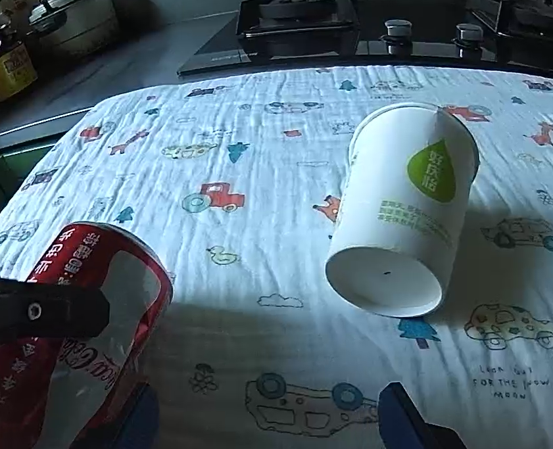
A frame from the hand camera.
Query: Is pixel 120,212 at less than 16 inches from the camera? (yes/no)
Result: Yes
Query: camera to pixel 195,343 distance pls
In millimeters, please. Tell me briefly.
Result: Pixel 195,343 appears at a camera distance of 185 millimeters.
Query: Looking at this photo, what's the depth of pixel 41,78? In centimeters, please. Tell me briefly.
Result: The camera is separated from pixel 41,78 by 82.1 centimeters.
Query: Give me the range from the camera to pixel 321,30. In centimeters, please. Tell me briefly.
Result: Seen from the camera, pixel 321,30 lies at a depth of 61.2 centimeters.
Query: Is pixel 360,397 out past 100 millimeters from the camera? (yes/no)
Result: Yes
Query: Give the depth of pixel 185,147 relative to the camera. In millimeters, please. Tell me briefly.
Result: The camera is separated from pixel 185,147 by 336 millimeters.
